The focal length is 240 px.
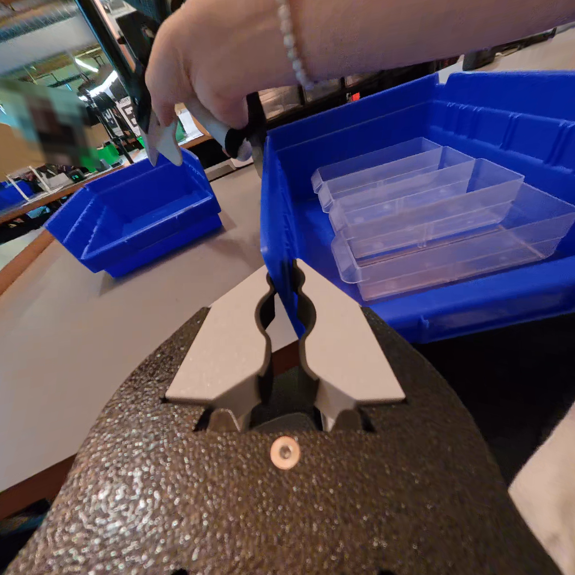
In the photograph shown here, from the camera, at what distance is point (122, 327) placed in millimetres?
275

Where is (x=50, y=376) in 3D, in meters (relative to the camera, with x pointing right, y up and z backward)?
(-0.243, -0.091, -0.247)

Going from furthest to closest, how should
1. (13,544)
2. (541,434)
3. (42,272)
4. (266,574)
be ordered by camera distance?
(42,272), (13,544), (541,434), (266,574)

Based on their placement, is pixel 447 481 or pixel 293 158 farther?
pixel 293 158

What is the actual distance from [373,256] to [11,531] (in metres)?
0.475

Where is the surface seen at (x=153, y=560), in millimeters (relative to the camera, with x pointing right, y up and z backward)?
(-21, -42, -38)

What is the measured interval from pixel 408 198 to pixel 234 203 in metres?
0.332

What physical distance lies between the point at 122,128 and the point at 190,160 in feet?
8.270

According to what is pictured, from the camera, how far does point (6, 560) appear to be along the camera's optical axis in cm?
25.1

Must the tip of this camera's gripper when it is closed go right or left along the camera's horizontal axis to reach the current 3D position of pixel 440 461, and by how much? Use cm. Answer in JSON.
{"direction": "right", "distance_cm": 3.3}

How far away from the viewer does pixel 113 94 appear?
1308 mm

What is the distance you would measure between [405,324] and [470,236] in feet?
0.462

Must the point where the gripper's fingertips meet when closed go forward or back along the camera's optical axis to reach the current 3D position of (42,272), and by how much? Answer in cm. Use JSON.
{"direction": "forward", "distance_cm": 33.9}

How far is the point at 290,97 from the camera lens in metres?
0.310

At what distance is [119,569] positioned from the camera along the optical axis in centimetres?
3.7

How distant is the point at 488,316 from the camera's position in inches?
5.28

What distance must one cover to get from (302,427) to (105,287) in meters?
0.357

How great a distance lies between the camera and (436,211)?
0.201 metres

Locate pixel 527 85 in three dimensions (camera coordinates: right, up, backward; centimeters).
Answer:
(18.5, 15.6, -18.6)

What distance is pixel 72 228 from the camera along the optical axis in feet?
1.160

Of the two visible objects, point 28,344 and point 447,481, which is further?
point 28,344

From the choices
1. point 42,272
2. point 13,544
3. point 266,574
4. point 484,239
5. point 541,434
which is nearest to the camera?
point 266,574

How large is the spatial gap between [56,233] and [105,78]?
1.552 m

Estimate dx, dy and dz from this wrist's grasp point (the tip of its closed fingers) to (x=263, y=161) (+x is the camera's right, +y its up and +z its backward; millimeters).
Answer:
(-20, 92, -51)

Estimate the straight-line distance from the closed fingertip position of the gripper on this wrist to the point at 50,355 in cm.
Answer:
31.0

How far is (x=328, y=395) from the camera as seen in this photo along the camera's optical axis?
6.8cm
